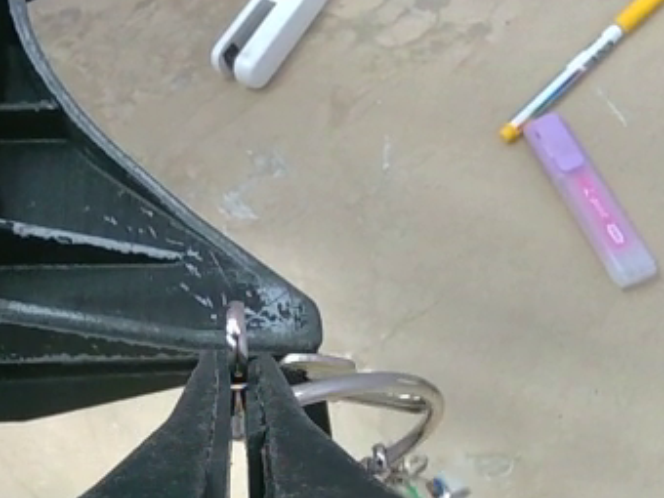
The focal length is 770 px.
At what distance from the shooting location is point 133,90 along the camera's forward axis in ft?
1.945

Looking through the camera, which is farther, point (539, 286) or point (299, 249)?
point (299, 249)

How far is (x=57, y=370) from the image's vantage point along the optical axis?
163 mm

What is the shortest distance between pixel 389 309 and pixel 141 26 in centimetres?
32.9

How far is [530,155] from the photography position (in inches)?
19.39

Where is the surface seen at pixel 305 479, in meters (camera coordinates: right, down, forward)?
(-0.003, 0.026, 0.086)

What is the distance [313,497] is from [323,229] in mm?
423

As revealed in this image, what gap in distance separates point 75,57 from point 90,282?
1.703 feet

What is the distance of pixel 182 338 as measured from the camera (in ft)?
0.515

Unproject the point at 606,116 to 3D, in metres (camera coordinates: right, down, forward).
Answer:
(0.165, -0.080, 0.493)

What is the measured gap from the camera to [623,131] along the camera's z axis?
1.592ft

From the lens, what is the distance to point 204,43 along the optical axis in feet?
1.960

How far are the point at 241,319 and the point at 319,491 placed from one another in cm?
8.4

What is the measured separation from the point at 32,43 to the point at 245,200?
34.0cm

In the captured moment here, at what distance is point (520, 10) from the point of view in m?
0.542

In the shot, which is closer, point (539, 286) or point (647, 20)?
point (539, 286)

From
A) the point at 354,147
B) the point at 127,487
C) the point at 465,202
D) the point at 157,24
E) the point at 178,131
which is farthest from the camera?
the point at 157,24

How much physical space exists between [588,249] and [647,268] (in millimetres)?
35

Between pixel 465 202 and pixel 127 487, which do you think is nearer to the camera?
pixel 127 487

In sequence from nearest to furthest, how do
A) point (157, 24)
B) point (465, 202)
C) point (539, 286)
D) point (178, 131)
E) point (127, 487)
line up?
point (127, 487), point (539, 286), point (465, 202), point (178, 131), point (157, 24)

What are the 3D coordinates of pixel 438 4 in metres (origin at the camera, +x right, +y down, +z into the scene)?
(0.073, -0.171, 0.560)

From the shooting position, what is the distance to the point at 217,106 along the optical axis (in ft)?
1.861

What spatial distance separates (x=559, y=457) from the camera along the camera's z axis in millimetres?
410
